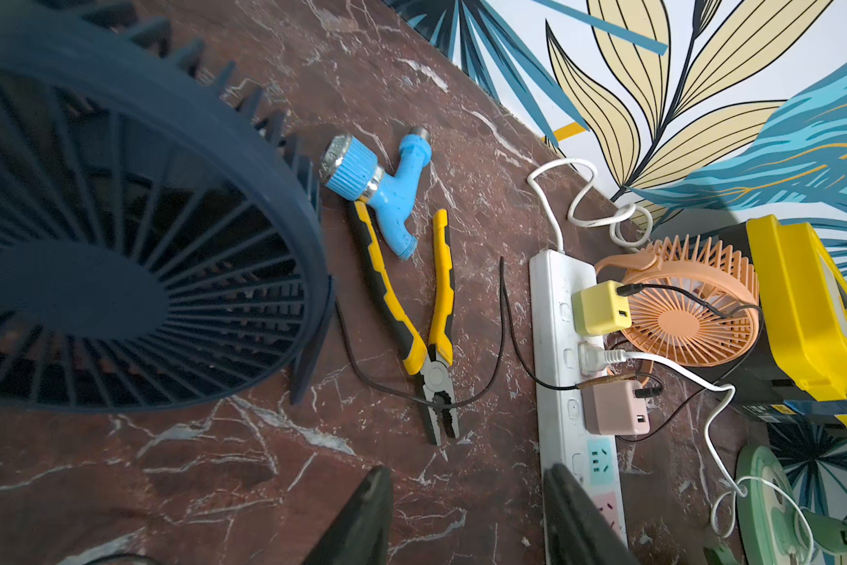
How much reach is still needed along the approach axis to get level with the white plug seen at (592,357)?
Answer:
The white plug seen at (592,357): 18.7 cm.
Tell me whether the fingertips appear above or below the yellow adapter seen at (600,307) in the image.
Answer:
In the image, the fingertips are below the yellow adapter seen at (600,307).
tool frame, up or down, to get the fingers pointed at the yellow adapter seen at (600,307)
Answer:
Go down.
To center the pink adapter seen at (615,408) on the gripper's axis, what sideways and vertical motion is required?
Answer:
You'd move 12.7 cm to the right and 12.1 cm down.
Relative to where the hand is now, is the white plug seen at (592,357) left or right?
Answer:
Hmm, right.
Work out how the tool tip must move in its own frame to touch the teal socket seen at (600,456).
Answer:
The fingertips will meet the teal socket seen at (600,456) after a gripper-frame move of 12.4 cm to the right, 17.6 cm down and 14.5 cm forward.
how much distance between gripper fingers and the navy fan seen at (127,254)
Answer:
Looks like 11.6 cm.
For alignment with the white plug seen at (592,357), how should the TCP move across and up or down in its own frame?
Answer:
The in-plane displacement from the gripper axis to the white plug seen at (592,357) amounts to 11.8 cm to the right and 10.3 cm down.
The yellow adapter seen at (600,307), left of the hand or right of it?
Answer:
My answer: right.
